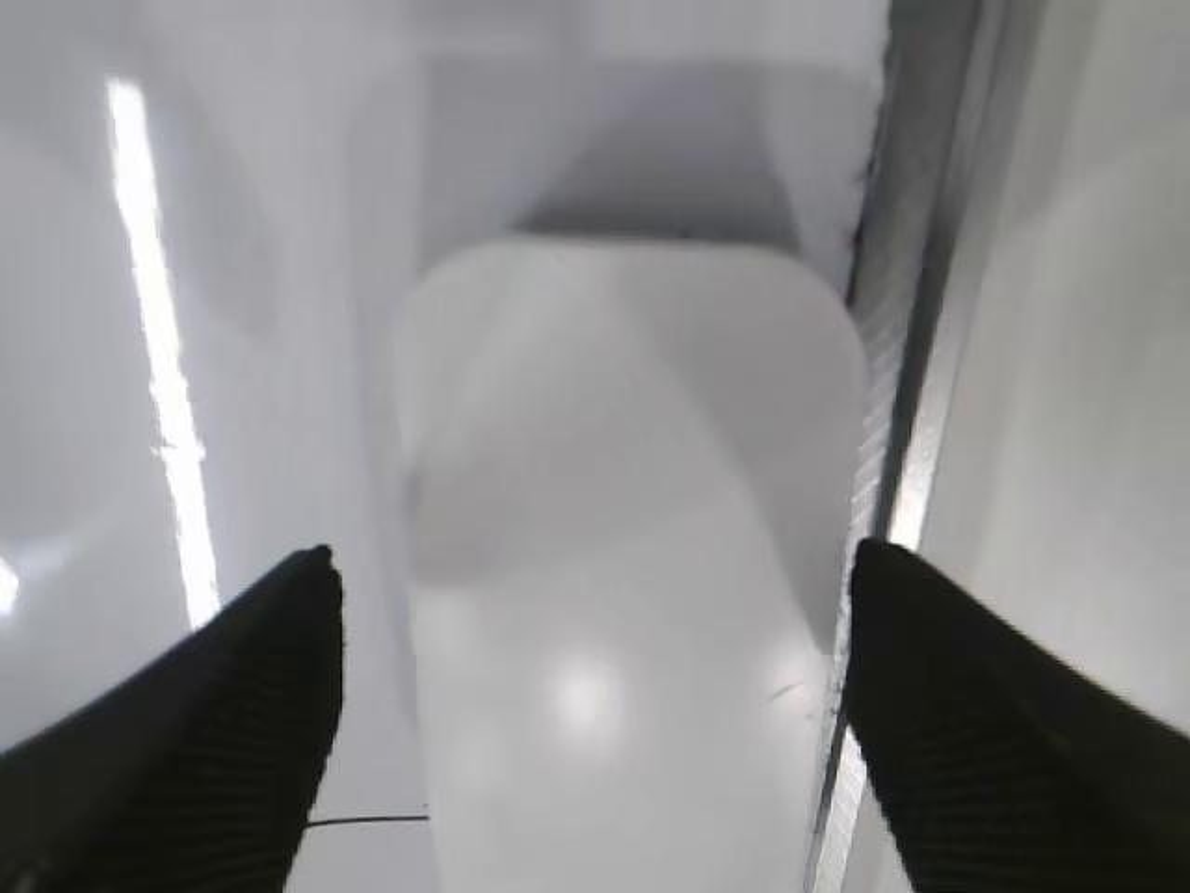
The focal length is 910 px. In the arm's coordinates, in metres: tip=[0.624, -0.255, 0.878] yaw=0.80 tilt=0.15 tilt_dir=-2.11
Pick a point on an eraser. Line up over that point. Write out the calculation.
Eraser: pixel (614, 412)
Going straight down, the gripper lands at: (594, 583)
Gap right in the image ≈ 0.003 m
Gap up in the image ≈ 0.026 m
Image right, in the arm's axes = (cos(yaw), sin(yaw)) = (cos(0.80), sin(0.80)) = (0.697, 0.717)
Image up, in the arm's axes = (-sin(yaw), cos(yaw)) = (-0.717, 0.697)
Move = gap right × image right + gap up × image up = 0.003 × (0.697, 0.717) + 0.026 × (-0.717, 0.697) = (-0.017, 0.020) m
New position = tip + move = (0.624, -0.255) + (-0.017, 0.020) = (0.607, -0.235) m
Distance to move = √((-0.017)² + 0.020²) = 0.026 m
Lined up before moving (within 0.02 m)? 0.026 ≥ 0.02, so no
